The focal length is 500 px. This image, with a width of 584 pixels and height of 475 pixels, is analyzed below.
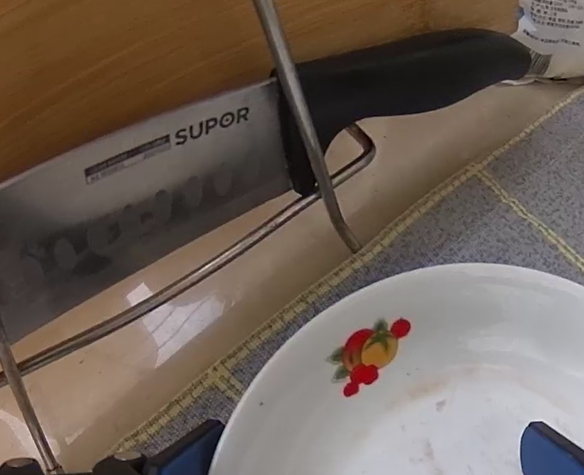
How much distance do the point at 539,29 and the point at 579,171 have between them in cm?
8.5

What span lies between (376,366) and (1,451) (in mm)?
146

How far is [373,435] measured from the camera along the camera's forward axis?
0.150 m

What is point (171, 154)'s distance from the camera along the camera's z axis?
4.83 inches

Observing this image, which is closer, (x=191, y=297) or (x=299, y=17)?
(x=299, y=17)

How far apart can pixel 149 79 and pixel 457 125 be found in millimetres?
178

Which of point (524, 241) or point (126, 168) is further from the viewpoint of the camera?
point (524, 241)

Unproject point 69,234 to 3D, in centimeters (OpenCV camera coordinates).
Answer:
(-5.5, -0.2, 11.5)

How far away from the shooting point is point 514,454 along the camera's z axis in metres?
0.145

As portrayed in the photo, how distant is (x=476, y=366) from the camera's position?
0.160 m

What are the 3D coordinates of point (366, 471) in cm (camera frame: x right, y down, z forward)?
(2.2, 7.4, 14.4)

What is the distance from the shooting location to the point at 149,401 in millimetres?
164

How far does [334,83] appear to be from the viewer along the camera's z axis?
0.452ft

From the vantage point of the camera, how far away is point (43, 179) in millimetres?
102

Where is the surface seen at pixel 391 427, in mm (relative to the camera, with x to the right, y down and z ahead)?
(32, 62, 152)

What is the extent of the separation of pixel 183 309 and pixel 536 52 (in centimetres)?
23.7

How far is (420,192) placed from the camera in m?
0.217

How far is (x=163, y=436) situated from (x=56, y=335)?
6.2cm

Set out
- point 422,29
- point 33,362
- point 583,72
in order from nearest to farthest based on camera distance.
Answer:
point 33,362
point 422,29
point 583,72

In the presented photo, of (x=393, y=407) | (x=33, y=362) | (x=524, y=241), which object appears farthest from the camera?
(x=524, y=241)

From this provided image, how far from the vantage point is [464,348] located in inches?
6.30

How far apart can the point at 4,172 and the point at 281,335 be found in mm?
111

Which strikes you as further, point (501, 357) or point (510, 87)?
point (510, 87)
